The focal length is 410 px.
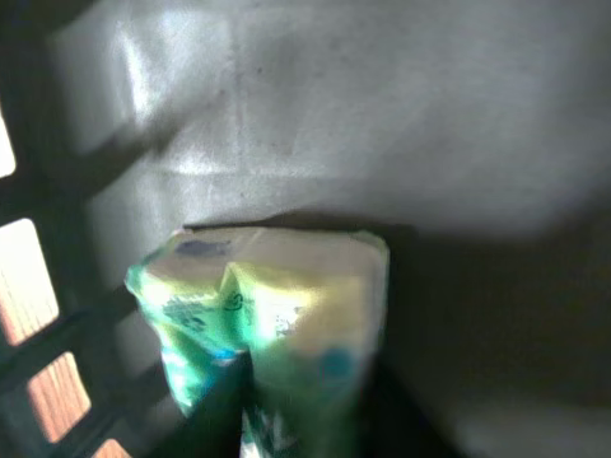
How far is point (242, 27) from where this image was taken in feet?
0.258

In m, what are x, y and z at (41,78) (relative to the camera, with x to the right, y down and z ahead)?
(-0.054, -0.031, 0.083)

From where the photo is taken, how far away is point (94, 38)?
83 mm

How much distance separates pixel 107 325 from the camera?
0.106m

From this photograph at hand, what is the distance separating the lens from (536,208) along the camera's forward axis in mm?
79

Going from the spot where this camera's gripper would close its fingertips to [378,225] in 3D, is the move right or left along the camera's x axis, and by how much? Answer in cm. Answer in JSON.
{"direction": "right", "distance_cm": 1.8}

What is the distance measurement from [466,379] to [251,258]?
59mm

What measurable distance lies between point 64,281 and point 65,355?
18 millimetres

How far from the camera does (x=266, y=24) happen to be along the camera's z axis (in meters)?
0.077

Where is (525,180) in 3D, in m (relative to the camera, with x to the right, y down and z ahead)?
(0.041, -0.009, 0.078)

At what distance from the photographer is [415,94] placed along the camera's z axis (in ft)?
0.251

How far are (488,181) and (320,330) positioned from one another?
0.043m

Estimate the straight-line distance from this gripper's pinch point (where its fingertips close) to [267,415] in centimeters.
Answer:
1.7

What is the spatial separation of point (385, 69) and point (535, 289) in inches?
2.12

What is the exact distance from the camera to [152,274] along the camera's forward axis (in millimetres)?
81

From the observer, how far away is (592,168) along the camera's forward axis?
75 millimetres

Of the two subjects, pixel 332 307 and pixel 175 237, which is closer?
pixel 332 307

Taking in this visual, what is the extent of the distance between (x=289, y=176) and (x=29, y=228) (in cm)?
5.7

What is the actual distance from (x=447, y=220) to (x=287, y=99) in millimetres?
40

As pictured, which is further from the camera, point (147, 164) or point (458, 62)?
point (147, 164)

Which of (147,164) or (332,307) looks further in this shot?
(147,164)

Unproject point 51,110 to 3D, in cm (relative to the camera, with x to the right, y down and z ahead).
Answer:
(-5.4, -2.5, 8.6)

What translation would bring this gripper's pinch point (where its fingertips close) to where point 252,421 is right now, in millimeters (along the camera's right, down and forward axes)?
(-8, 4, -13)

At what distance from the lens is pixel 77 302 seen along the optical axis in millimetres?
99
